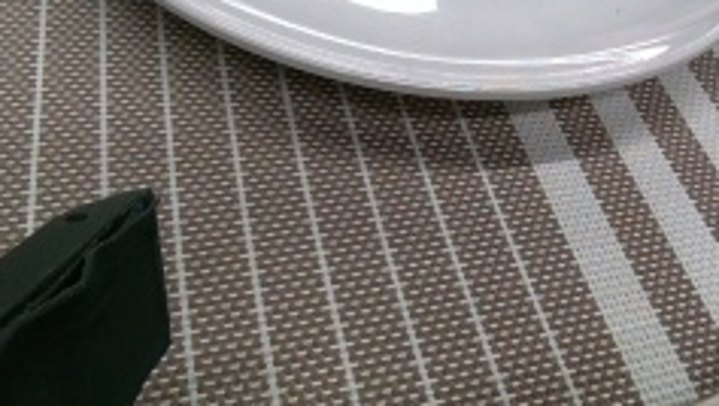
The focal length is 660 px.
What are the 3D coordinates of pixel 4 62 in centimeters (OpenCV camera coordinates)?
(-7.7, -3.1, 15.0)

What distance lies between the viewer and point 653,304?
128 mm

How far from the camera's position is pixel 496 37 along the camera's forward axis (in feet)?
0.518

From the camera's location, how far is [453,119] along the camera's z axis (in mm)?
151

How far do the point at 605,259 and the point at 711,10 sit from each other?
2.86 inches

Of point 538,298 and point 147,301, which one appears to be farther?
point 538,298

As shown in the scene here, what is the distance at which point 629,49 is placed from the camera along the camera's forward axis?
0.139 m

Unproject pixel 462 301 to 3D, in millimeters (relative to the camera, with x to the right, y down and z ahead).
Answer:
(20, 19, 125)

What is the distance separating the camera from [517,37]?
15.9 cm

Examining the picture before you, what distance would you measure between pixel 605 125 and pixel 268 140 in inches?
3.13

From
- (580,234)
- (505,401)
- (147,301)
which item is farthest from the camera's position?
(580,234)

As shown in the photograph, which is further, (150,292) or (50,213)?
(50,213)

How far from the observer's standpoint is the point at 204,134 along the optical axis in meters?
0.143

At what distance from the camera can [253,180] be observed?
13.7 cm

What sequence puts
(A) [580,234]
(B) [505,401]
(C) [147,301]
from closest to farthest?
(C) [147,301], (B) [505,401], (A) [580,234]

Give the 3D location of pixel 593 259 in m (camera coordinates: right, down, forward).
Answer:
(0.048, 0.012, 0.132)

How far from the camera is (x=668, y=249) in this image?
0.443 ft

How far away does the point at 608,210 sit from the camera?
13.9cm

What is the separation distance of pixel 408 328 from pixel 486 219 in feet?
0.099

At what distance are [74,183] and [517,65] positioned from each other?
0.092 meters

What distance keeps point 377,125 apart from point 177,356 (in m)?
0.064

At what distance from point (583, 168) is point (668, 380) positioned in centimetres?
5.0

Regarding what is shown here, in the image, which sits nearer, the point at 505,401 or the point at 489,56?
the point at 505,401
